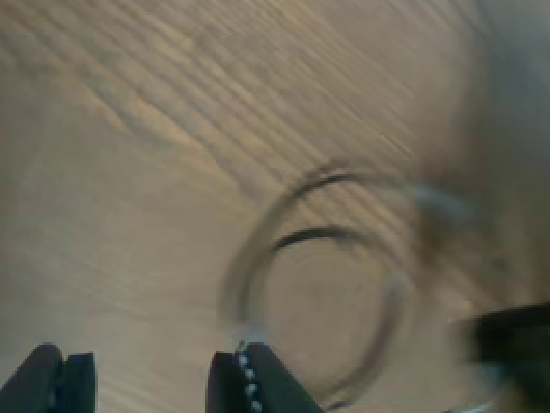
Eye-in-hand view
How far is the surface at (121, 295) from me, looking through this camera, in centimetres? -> Maybe 39.5 centimetres.
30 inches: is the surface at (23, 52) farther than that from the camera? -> nope
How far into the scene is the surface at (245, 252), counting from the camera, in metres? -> Roughly 0.445 metres.
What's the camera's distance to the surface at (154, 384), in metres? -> Its depth is about 0.413 metres.
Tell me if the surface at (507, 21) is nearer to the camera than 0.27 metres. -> nope
